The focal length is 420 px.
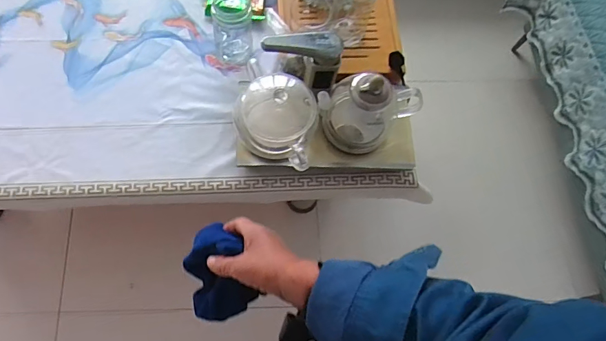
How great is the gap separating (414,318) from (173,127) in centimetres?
68.1

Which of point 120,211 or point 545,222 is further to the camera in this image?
point 545,222

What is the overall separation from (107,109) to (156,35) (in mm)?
222

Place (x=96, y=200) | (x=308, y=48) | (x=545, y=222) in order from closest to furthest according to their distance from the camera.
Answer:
(x=308, y=48) → (x=96, y=200) → (x=545, y=222)

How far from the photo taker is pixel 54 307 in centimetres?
115.8

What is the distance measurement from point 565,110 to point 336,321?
1.25 m

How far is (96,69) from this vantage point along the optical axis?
0.92m

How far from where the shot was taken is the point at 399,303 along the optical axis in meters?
0.37

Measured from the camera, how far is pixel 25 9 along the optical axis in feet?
3.15

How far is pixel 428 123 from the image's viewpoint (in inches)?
70.08

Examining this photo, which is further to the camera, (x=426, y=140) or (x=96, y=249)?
(x=426, y=140)

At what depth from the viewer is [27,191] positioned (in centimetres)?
80.6

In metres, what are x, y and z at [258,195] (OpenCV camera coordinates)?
(-0.097, 0.055, 0.874)

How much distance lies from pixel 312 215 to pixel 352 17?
61.2 cm

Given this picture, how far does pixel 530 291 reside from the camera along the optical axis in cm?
154.3

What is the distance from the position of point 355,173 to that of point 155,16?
61.2cm

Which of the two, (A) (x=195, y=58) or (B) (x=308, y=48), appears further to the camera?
(A) (x=195, y=58)

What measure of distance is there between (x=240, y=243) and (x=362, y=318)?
0.17 meters

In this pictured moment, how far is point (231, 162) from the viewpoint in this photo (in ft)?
2.86

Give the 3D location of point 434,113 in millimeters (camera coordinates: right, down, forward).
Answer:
(523, -228, 1753)

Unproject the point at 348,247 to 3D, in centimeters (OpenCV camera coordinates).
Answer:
(13.7, 24.0, 129.7)

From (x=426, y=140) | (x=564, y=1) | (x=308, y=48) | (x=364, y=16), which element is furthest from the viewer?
(x=426, y=140)

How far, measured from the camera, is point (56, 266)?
1.20m
